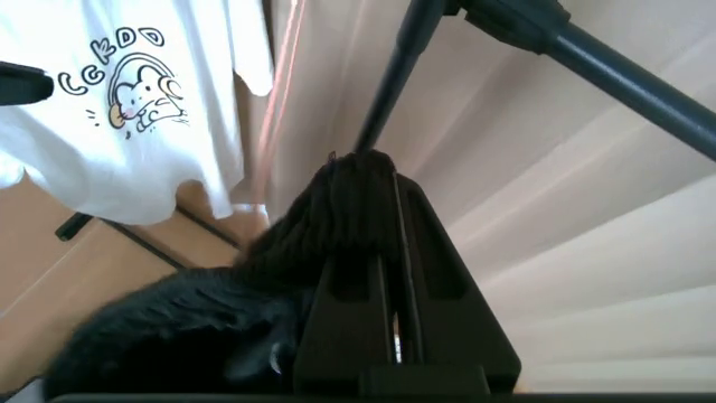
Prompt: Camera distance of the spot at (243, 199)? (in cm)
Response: 129.5cm.

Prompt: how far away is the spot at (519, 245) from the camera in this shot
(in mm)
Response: 703mm.

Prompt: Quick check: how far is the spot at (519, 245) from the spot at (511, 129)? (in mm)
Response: 281mm.

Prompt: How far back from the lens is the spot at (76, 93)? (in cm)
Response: 52.3cm.

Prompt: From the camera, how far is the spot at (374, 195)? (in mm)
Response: 107mm.

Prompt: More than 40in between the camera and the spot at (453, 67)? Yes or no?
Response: No.

